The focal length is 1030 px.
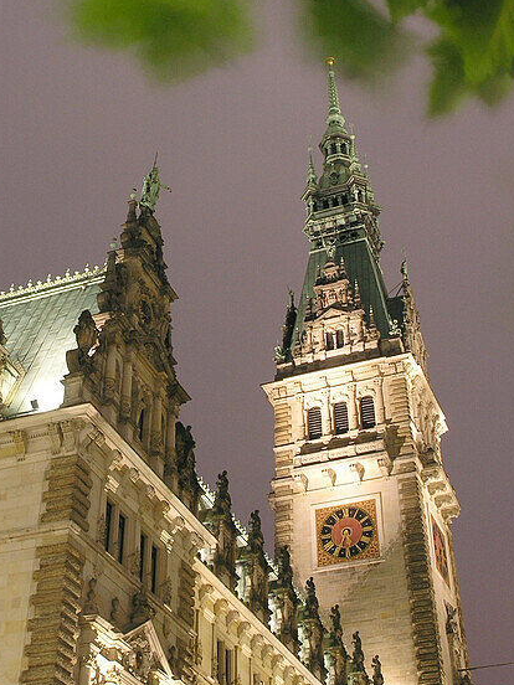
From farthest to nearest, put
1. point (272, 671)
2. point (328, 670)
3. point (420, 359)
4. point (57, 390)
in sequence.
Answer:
1. point (420, 359)
2. point (328, 670)
3. point (272, 671)
4. point (57, 390)

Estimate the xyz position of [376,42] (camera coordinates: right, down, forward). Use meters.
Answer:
(0.29, -0.72, 2.46)

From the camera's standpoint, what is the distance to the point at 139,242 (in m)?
31.6

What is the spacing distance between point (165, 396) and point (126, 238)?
5.00 meters

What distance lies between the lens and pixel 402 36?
2.45 m

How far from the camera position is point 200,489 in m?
32.0

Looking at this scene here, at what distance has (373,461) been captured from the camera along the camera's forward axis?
58584 millimetres

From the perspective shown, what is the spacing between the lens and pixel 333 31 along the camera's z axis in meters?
2.39

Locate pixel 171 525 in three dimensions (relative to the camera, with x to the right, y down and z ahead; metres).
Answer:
(-2.40, 5.06, 29.60)

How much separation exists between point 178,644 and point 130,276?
10.3 meters

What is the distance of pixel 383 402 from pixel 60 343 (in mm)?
34080

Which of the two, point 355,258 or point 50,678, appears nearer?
point 50,678

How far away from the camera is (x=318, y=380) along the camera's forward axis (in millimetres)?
62781

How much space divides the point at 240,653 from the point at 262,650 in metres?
1.89

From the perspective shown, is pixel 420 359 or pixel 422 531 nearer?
pixel 422 531

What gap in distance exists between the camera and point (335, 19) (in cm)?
238

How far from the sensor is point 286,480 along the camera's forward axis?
195ft

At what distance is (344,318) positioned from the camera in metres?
64.7

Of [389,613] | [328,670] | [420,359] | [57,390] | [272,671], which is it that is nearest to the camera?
[57,390]

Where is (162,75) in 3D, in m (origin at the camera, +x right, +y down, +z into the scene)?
(-0.22, -0.61, 2.32)

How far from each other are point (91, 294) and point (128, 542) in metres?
8.09

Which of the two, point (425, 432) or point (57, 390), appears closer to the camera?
point (57, 390)

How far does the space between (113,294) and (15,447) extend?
5.62 metres
